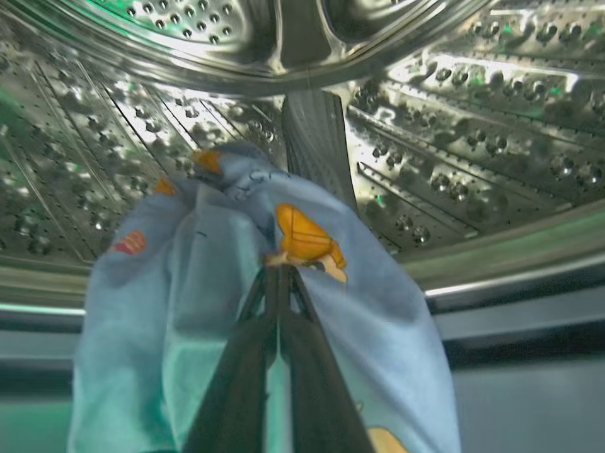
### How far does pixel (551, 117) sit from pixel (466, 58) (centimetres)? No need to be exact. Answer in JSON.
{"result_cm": 9}

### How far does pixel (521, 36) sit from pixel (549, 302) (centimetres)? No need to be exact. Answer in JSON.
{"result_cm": 22}

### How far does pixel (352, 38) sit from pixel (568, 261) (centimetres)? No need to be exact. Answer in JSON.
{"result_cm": 29}

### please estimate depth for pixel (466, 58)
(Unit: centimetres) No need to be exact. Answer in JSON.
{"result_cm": 26}

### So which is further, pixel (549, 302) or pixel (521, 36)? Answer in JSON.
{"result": "pixel (521, 36)"}

